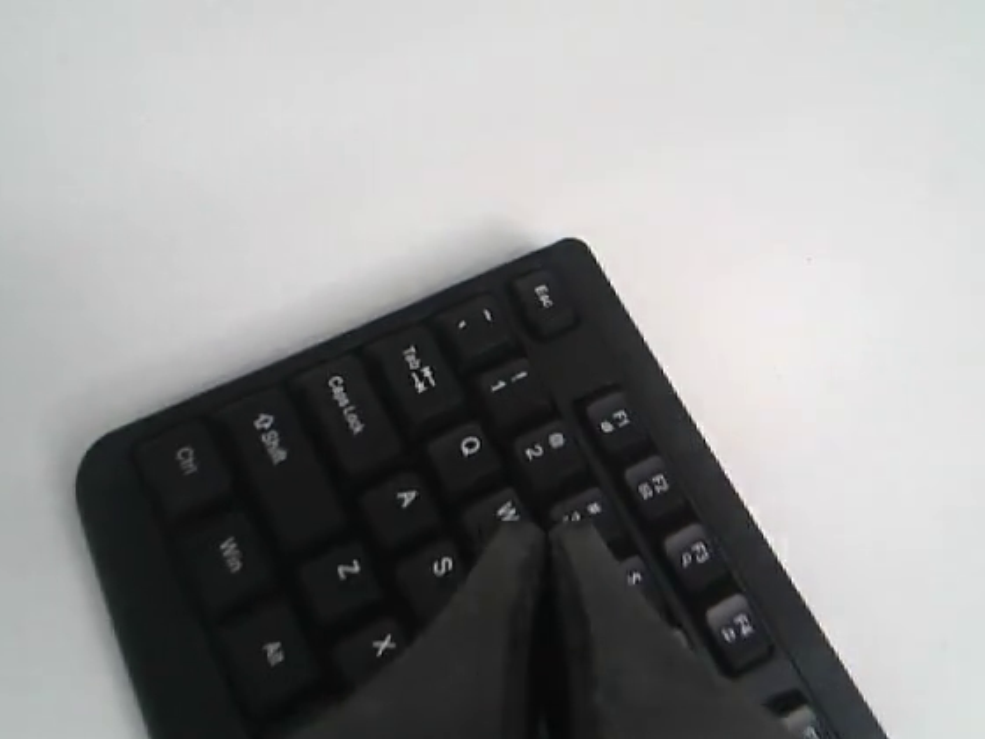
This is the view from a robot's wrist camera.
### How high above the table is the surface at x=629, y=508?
approx. 2.1 centimeters

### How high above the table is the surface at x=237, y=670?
approx. 1.7 centimeters

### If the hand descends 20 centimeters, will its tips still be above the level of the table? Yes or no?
no

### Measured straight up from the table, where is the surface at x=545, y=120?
approx. 0.0 centimeters

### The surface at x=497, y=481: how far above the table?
approx. 2.0 centimeters

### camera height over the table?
approx. 22.1 centimeters

